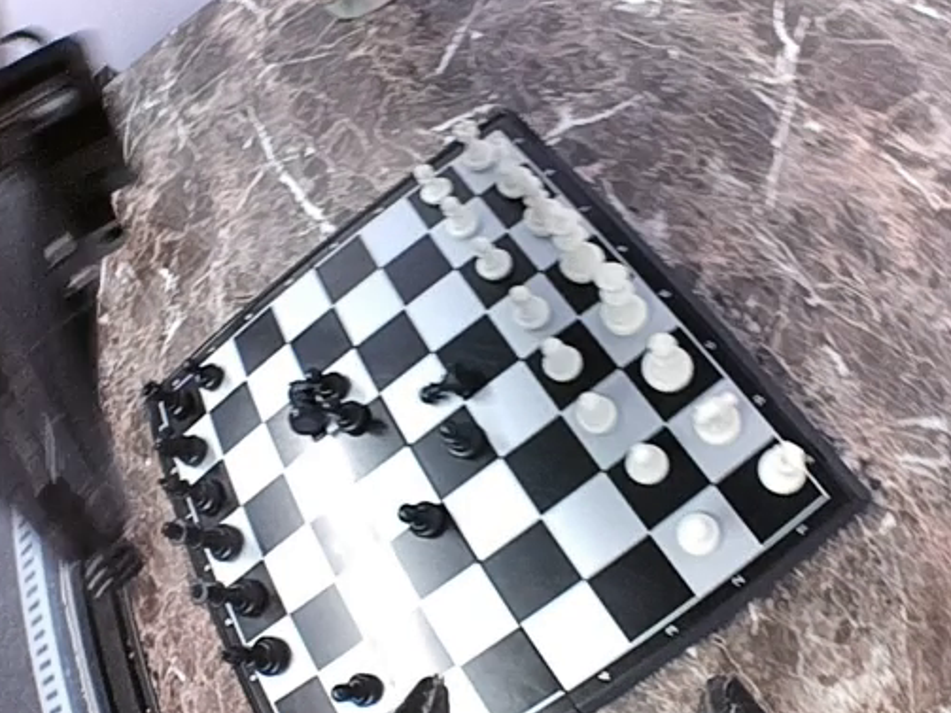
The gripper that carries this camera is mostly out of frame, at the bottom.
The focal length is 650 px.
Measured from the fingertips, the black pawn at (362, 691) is nineteen centimetres away.
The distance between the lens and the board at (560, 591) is twenty-five centimetres.
